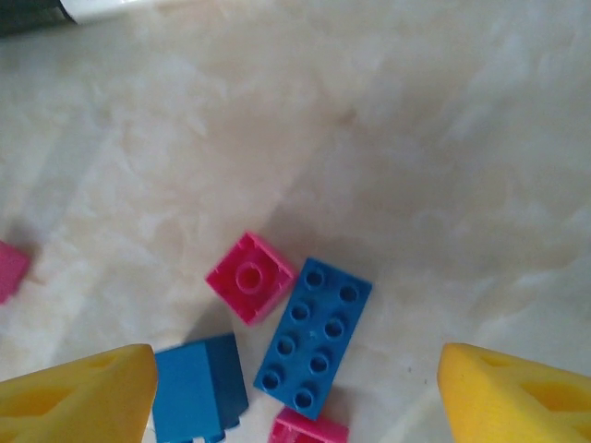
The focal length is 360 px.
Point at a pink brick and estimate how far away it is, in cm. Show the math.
Pixel: (253, 277)
Edge pixels: (228, 304), (277, 252)
Apparent span = √((277 − 228)² + (304 − 252)²) = 71 px
True span ≈ 3.3 cm
Distance from the camera = focal length × true span / apparent span = 360 × 3.3 / 71 = 16.7 cm
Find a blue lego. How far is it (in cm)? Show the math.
Pixel: (308, 345)
Edge pixels: (284, 402), (341, 270)
Apparent span = √((341 − 284)² + (402 − 270)²) = 144 px
True span ≈ 6.2 cm
Distance from the camera = focal length × true span / apparent span = 360 × 6.2 / 144 = 15.5 cm
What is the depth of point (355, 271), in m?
0.177
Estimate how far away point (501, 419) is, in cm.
6.7
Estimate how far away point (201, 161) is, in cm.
20.7
